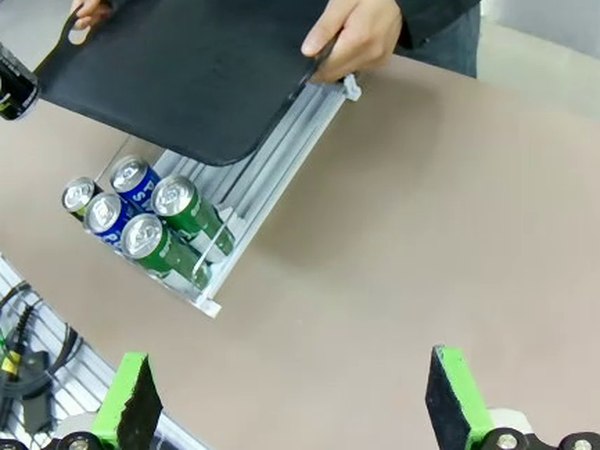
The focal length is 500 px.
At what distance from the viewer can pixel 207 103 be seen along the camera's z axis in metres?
0.482

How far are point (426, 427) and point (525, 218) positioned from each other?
271mm

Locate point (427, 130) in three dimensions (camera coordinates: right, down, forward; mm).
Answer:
(171, -125, 649)

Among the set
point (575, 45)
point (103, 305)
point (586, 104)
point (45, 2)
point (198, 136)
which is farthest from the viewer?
point (45, 2)

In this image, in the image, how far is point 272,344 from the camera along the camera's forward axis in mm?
578

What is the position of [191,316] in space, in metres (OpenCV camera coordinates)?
(-0.137, 0.117, 0.620)

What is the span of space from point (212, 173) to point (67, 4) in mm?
2824

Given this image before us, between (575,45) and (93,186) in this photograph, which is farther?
(575,45)

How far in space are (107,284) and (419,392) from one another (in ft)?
1.456

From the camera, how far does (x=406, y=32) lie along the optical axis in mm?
473

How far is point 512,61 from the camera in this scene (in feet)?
5.774

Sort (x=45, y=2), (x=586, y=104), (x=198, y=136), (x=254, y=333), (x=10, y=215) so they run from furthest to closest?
1. (x=45, y=2)
2. (x=586, y=104)
3. (x=10, y=215)
4. (x=254, y=333)
5. (x=198, y=136)

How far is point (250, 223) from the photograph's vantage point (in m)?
0.651

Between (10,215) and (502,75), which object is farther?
(502,75)

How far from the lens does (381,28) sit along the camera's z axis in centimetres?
43.9

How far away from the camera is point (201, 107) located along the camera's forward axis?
0.481 meters

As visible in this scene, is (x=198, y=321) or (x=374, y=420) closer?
(x=374, y=420)

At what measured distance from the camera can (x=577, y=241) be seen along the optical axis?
0.533 metres

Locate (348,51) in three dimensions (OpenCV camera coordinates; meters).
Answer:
(0.045, -0.159, 0.441)

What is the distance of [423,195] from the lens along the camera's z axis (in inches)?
24.02

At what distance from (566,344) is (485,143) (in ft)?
0.907

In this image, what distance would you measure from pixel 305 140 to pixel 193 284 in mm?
252

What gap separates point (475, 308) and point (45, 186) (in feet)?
2.346
